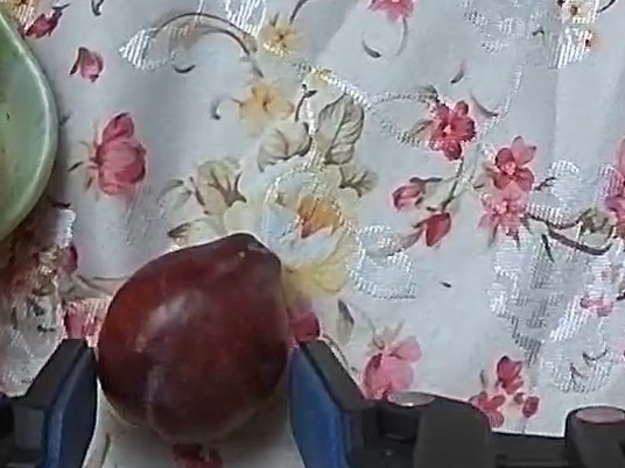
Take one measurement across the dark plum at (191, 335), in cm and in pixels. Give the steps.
Real span ≈ 3.7 cm
Edges: (180, 249), (205, 441)
Apparent span = √((205 - 180)² + (441 - 249)²) = 194 px
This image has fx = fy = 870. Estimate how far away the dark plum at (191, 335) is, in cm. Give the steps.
Distance = focal length × real span / apparent span = 870 × 3.7 / 194 = 16.6 cm
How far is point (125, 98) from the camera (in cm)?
19.2
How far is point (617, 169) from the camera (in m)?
0.175
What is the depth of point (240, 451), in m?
0.172
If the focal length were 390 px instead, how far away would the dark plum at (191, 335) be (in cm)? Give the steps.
Distance = focal length × real span / apparent span = 390 × 3.7 / 194 = 7.4 cm
